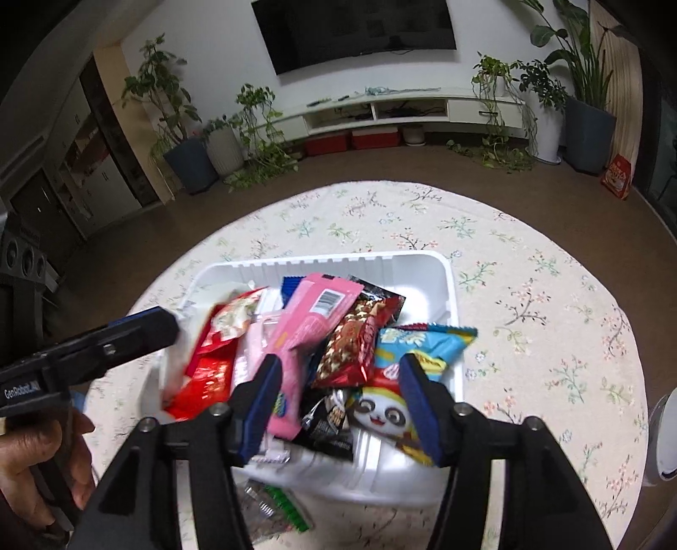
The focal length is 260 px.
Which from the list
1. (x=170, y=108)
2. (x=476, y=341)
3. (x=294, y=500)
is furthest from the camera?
(x=170, y=108)

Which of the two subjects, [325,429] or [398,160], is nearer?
[325,429]

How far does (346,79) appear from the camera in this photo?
1.38m

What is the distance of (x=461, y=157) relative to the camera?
135.9 cm

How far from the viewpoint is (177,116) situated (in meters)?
1.42

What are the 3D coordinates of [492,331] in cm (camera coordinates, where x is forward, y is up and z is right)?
(18.0, -3.0, 12.1)

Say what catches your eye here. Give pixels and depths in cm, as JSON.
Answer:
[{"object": "pink packet", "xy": [305, 334], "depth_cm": 14.7}, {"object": "white tray", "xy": [448, 297], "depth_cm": 17.5}]

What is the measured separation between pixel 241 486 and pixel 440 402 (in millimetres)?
143

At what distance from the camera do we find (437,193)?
322mm

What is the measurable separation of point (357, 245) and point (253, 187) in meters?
1.67

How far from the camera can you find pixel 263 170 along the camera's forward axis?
5.517 feet

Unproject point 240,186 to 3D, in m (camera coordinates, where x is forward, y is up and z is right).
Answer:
(1.722, 0.807, -0.748)

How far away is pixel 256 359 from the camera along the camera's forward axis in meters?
0.17

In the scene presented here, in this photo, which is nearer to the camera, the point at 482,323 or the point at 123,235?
the point at 482,323

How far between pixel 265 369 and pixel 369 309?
76mm

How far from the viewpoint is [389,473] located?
13.3 centimetres

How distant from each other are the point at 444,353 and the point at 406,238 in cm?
17.6

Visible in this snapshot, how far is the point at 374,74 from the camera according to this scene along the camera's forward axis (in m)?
1.32
